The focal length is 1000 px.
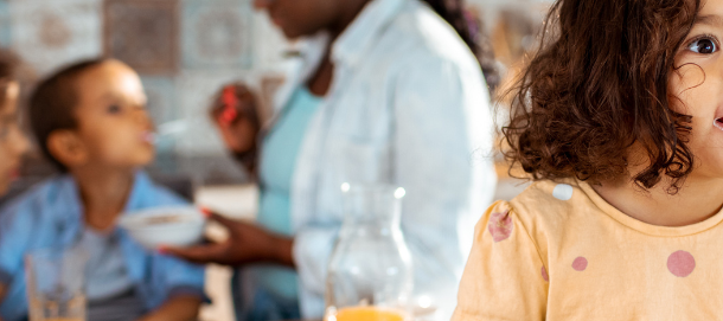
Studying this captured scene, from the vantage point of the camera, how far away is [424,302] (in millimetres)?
1370

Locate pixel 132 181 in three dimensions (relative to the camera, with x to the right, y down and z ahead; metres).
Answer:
(-0.45, 0.04, 2.07)

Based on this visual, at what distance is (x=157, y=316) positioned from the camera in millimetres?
1898

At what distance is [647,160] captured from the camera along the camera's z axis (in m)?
0.81

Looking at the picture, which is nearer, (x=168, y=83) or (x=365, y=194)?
(x=365, y=194)

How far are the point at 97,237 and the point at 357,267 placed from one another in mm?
1110

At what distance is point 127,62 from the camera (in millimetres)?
3702

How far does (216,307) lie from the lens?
3.37m

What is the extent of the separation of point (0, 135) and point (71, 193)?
0.69 feet

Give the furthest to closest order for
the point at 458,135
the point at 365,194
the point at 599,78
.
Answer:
the point at 458,135 → the point at 365,194 → the point at 599,78

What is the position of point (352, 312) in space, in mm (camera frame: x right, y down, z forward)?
(-8, 151, 1025)

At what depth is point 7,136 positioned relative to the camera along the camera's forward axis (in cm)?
188

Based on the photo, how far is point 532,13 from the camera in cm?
391

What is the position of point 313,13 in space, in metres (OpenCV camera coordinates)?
(-0.08, -0.25, 1.70)

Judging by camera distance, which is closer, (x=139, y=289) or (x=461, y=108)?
(x=461, y=108)

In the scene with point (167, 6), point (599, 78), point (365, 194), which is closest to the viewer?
point (599, 78)

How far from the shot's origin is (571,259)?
0.81 meters

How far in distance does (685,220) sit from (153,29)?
310 centimetres

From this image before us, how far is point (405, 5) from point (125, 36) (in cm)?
221

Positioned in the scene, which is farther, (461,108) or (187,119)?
(187,119)

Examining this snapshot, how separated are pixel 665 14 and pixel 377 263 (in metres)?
0.40

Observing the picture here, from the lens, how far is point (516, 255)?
82cm

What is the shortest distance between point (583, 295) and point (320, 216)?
0.89 meters
